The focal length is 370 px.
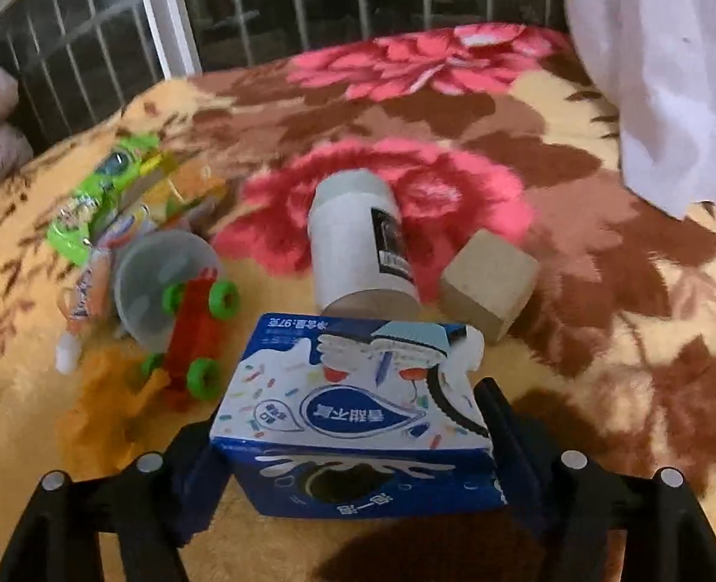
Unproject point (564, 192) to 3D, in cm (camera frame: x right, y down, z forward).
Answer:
(14.9, -7.1, 22.8)

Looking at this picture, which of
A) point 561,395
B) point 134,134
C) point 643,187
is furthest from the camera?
point 134,134

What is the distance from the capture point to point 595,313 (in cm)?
16.5

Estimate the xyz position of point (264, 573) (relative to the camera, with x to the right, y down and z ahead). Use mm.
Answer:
(-31, 92, 91)

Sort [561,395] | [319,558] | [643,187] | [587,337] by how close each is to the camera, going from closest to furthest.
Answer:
[319,558] < [561,395] < [587,337] < [643,187]

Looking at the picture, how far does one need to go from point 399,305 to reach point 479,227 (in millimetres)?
95

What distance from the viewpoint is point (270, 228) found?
0.23m

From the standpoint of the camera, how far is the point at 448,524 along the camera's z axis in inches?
3.78

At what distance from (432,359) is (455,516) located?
0.172 ft

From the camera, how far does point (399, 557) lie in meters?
0.09

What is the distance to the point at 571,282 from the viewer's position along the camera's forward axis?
181mm

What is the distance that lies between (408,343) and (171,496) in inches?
3.21

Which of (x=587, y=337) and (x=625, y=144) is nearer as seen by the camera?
(x=587, y=337)

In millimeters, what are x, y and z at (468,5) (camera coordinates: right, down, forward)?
(189, -494, 473)

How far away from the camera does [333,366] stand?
4.14 inches

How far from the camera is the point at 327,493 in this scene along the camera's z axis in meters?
0.09

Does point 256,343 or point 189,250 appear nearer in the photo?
point 256,343

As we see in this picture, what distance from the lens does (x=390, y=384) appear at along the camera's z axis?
3.94 inches

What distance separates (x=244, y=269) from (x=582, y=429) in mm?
197

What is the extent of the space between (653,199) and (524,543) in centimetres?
26.1

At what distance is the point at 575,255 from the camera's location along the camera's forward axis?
7.56 inches

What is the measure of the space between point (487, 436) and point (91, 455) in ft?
0.47

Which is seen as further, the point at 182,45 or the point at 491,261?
the point at 182,45
